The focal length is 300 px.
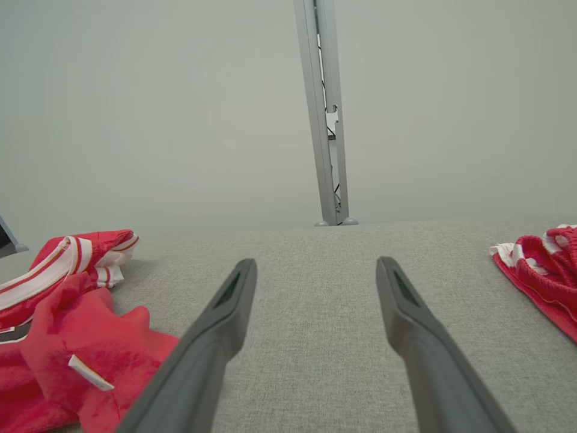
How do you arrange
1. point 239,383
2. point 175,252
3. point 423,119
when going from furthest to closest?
point 423,119 → point 175,252 → point 239,383

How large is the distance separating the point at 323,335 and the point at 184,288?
16.9cm

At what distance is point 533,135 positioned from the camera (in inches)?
22.21

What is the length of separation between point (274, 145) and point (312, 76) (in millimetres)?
166

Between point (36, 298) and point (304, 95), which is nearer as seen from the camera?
point (36, 298)

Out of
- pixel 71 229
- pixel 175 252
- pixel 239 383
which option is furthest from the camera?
pixel 71 229

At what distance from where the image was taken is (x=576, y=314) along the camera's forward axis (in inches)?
7.66

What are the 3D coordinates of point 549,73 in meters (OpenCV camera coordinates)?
(0.492, -0.272, 0.511)

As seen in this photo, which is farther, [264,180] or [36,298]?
[264,180]

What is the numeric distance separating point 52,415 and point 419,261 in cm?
32.3

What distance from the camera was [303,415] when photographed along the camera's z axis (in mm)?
183

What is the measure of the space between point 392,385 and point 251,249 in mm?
241

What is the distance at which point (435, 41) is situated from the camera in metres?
0.534

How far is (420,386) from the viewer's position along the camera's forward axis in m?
0.066

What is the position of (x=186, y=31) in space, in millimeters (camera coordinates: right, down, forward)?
(-207, -373, 607)

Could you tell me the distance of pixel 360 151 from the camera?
2.154ft

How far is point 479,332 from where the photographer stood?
0.212 metres

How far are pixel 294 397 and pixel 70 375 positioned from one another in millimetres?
148

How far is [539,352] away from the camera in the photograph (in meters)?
0.189

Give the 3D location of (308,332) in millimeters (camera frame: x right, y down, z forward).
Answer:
(16, 94, 241)

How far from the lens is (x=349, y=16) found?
547mm

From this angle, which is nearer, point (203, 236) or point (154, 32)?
point (203, 236)

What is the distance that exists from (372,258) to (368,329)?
10.9cm
